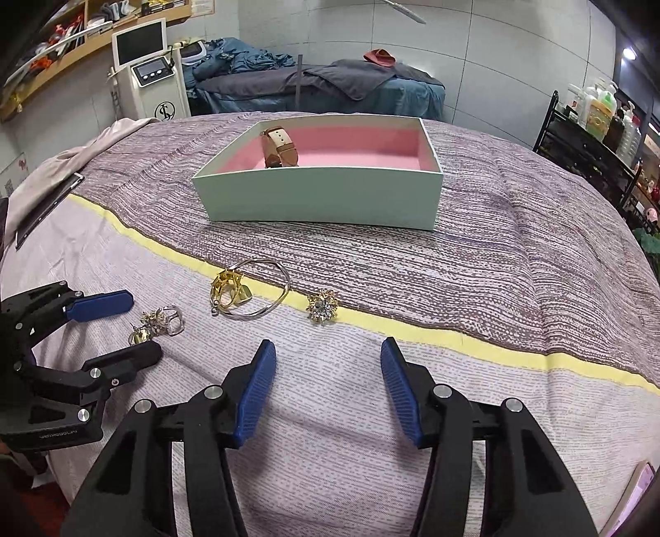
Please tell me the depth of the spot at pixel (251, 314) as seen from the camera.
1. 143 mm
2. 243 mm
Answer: 1. 143 mm
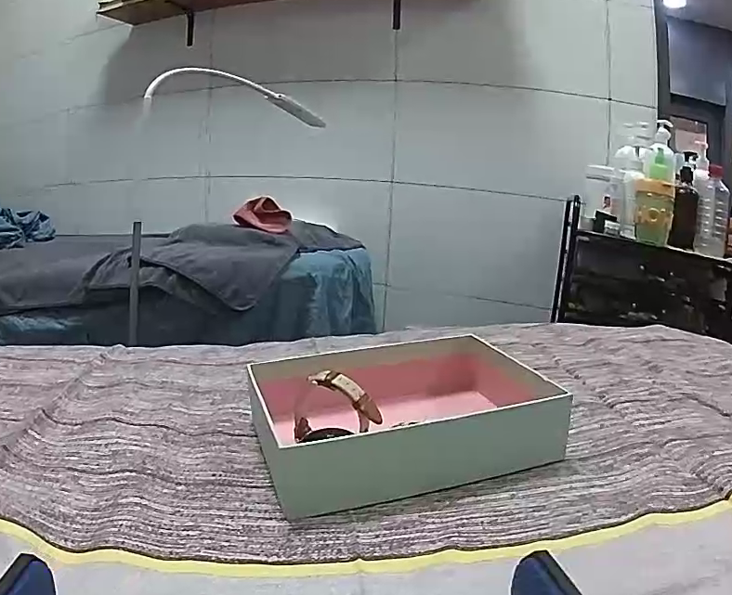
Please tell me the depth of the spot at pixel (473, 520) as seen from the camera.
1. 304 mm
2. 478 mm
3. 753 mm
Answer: 1. 304 mm
